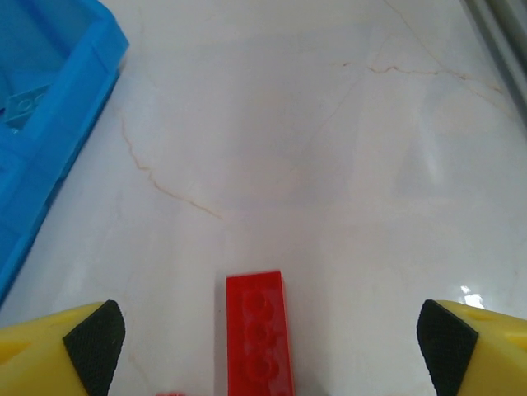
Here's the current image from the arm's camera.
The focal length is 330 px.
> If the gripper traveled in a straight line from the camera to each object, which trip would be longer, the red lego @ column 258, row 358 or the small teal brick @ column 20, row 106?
The small teal brick
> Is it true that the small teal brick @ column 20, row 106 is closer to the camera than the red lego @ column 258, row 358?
No
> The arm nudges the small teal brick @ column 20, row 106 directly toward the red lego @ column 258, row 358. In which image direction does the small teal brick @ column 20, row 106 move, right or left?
Right
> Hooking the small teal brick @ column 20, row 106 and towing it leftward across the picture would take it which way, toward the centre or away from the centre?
Away from the centre
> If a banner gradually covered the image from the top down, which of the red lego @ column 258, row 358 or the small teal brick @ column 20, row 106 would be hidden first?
The small teal brick
